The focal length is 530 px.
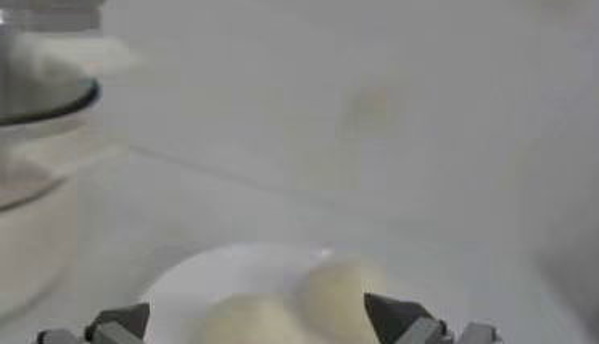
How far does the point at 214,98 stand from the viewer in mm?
657

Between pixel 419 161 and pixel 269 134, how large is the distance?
184 mm

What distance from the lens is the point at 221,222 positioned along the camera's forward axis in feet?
2.00

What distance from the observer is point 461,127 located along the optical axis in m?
0.65

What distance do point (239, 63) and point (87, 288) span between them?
349mm

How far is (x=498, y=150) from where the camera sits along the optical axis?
0.65 meters

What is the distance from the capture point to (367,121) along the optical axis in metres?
0.65

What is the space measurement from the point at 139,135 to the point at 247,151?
0.467ft

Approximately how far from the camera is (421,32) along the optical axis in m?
0.63

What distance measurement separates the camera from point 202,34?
0.64 meters

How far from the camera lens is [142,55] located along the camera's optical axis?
25.56 inches

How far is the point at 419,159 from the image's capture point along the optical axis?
2.166ft

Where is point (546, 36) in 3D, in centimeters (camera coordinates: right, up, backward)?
(26.8, 14.9, -61.9)

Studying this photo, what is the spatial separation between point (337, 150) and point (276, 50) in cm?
14.2

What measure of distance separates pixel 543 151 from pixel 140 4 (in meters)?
0.51

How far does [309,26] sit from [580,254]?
1.394ft

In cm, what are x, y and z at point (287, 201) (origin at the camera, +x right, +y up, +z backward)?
(-1.8, -3.8, -68.3)

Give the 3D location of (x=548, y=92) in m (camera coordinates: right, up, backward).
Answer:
(0.276, 0.089, -0.633)
